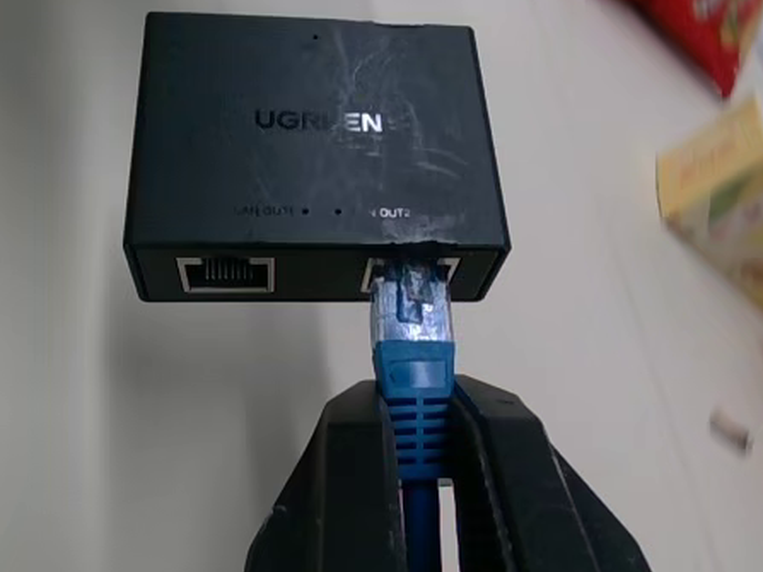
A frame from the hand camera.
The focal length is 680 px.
the small black box at pixel 311,151, width
about 5.6 centimetres
